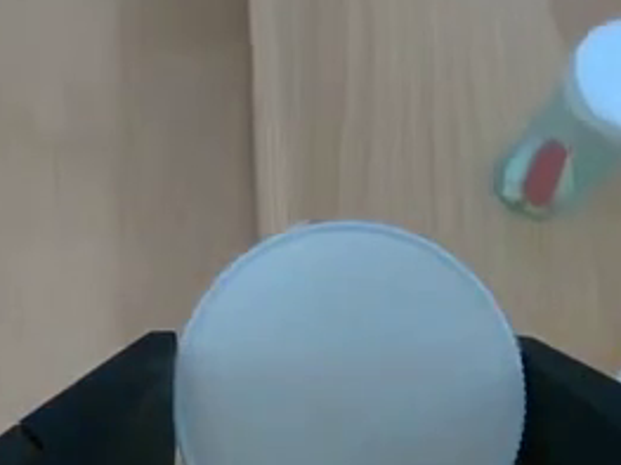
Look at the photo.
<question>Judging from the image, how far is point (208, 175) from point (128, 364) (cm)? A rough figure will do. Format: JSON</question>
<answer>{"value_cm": 17}</answer>
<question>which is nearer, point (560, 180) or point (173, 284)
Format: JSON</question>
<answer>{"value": "point (560, 180)"}</answer>
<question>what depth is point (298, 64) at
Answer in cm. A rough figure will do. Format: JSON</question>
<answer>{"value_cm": 23}</answer>
